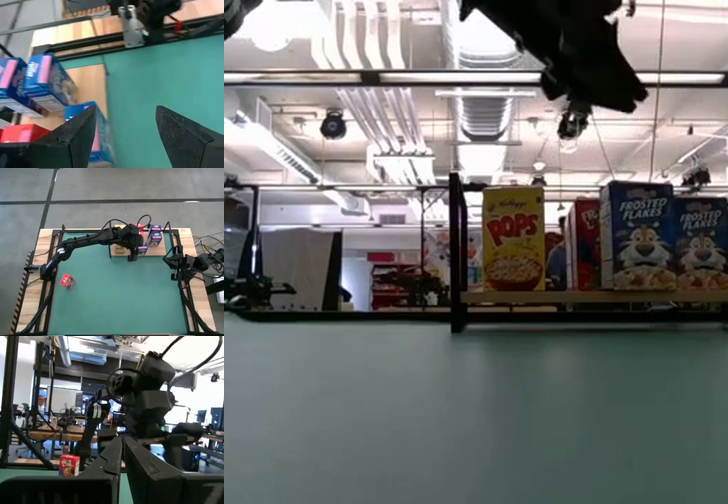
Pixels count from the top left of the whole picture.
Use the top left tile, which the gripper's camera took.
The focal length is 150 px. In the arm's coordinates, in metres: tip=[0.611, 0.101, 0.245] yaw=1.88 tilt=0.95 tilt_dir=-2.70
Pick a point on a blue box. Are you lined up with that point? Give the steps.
Blue box: at (100, 135)
Spot straight below the gripper: (140, 158)
Offset right in the picture ≈ -0.041 m
Offset up in the picture ≈ 0.007 m
Picture right, in the arm's axes = (cos(yaw), sin(yaw)) = (cos(1.88), sin(1.88)) = (-0.304, 0.953)
Picture up, in the arm's axes = (-sin(yaw), cos(yaw)) = (-0.953, -0.304)
Move = offset right × picture right + offset up × picture up = -0.041 × (-0.304, 0.953) + 0.007 × (-0.953, -0.304) = (0.006, -0.041) m
Target = tip + move = (0.611, 0.101) + (0.006, -0.041) = (0.617, 0.060) m
Distance to move = √(0.006² + (-0.041)²) = 0.041 m
Lined up (within 0.02 m)? 0.041 ≥ 0.02, so no
